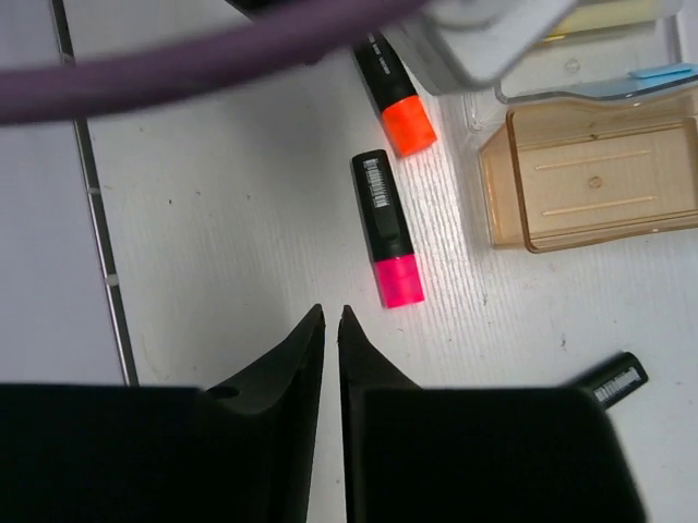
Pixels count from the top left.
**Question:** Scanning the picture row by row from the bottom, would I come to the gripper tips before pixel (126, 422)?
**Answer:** No.

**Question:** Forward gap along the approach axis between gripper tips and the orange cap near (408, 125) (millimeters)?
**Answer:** 166 millimeters.

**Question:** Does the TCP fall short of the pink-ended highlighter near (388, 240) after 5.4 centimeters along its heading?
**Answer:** Yes.

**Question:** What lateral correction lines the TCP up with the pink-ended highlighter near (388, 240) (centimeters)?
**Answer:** Right 3.1 centimeters.

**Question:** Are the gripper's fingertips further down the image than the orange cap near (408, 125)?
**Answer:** Yes.

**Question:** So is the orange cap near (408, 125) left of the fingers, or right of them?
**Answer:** Right.

